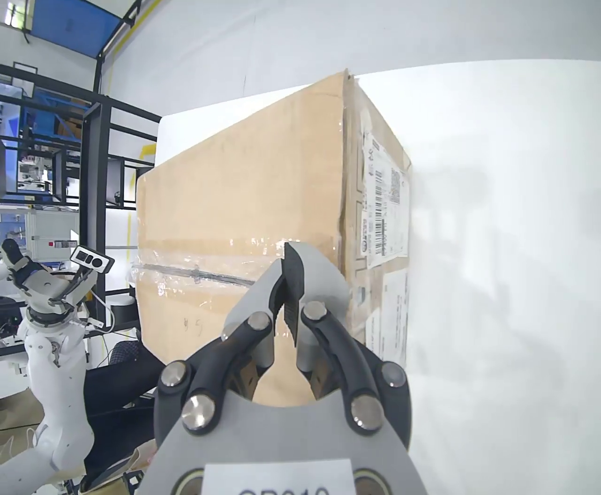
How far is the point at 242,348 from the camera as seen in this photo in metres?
0.07

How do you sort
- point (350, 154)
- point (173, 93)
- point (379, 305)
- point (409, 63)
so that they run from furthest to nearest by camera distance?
1. point (173, 93)
2. point (409, 63)
3. point (379, 305)
4. point (350, 154)

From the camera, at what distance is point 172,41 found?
6.032 ft

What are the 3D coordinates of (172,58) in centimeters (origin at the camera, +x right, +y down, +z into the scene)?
(-106.0, -166.2, 182.6)

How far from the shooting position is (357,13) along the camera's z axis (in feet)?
2.92

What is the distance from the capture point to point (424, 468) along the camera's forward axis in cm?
23.9

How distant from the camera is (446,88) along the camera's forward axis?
0.21 m

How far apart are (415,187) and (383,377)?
0.22m

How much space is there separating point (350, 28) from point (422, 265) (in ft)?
3.97

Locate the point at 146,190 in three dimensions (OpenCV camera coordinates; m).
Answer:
(-0.192, -0.076, 0.288)

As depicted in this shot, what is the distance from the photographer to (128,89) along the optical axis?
237.5cm

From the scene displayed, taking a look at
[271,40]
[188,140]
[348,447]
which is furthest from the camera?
[271,40]

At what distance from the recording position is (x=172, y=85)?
1804mm

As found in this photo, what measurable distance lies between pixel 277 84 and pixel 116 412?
63.01 inches

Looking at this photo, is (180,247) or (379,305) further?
(180,247)

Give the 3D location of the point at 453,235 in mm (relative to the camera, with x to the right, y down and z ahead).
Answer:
(157, -13, 215)

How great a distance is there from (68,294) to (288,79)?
1.27m

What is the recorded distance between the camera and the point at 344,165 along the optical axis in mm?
114

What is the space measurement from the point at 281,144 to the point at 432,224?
0.586 ft

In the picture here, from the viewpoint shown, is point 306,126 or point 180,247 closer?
point 306,126

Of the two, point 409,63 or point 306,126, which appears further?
point 409,63

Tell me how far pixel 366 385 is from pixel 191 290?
0.648 ft

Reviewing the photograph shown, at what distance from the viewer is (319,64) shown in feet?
3.33
